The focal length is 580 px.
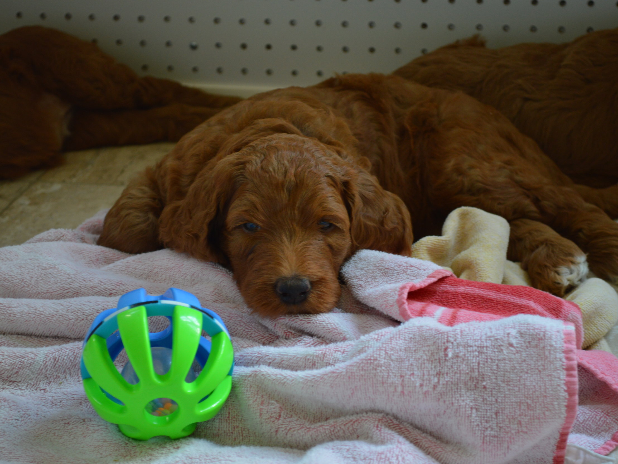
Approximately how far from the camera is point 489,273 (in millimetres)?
2532

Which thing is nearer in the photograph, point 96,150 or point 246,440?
point 246,440

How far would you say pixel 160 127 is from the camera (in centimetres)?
442

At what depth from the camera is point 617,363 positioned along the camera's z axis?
2066mm

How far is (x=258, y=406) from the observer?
1.83 m

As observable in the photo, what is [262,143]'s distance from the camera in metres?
2.29

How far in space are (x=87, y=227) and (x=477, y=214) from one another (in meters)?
2.02

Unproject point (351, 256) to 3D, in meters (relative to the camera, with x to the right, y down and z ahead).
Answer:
(0.18, 0.10, 2.41)

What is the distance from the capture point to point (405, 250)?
255cm

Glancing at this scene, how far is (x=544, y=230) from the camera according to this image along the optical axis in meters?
2.96

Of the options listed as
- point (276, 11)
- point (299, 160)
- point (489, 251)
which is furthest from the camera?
point (276, 11)

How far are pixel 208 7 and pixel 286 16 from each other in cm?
59

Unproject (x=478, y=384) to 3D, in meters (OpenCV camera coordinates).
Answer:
(0.49, 0.44, 1.67)

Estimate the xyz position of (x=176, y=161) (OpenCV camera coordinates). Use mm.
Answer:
(-605, -321, 2663)

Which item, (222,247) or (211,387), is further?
(222,247)

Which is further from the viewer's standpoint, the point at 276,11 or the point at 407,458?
the point at 276,11

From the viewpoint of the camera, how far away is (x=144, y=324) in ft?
5.23

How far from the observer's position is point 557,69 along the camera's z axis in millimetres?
3523

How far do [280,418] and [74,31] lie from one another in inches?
152

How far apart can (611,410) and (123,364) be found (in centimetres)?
163

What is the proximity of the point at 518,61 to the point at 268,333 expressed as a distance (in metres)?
2.48

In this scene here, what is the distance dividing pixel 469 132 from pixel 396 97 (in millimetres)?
453

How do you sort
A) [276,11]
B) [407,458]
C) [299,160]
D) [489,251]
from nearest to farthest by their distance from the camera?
[407,458] → [299,160] → [489,251] → [276,11]
